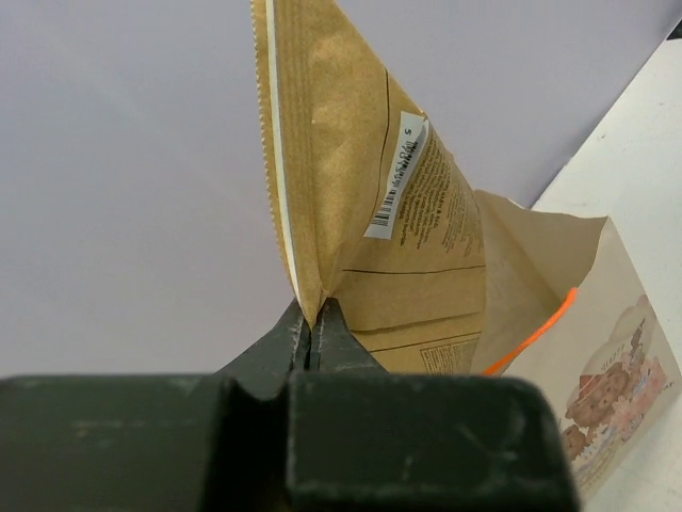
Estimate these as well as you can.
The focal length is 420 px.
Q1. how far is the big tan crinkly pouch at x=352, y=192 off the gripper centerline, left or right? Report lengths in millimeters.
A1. 11 millimeters to the right

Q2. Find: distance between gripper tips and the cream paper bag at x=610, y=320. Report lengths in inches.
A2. approx. 9.7 inches

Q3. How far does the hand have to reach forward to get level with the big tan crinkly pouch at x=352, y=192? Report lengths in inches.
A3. approx. 0.4 inches

